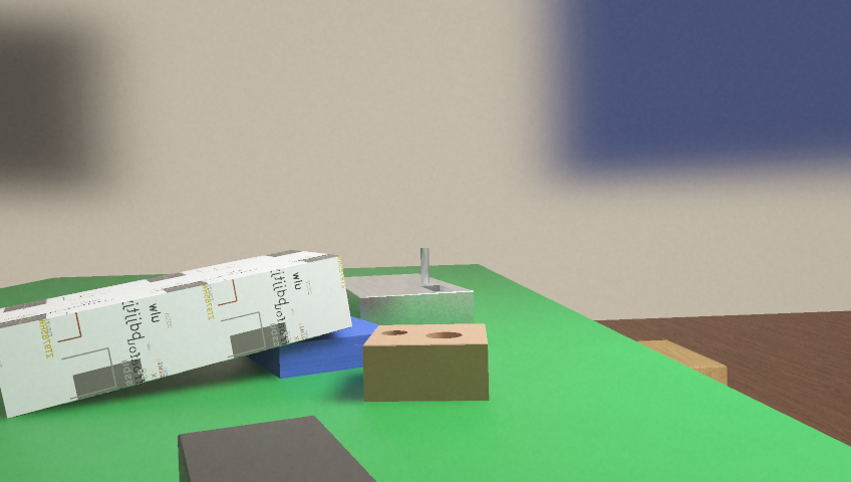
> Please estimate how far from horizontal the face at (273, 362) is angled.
Approximately 90°
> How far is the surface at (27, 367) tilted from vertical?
Approximately 0°
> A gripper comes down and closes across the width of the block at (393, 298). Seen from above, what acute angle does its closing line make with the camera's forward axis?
Approximately 75°
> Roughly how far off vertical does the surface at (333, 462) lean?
Approximately 90°
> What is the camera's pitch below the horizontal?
Approximately 2°
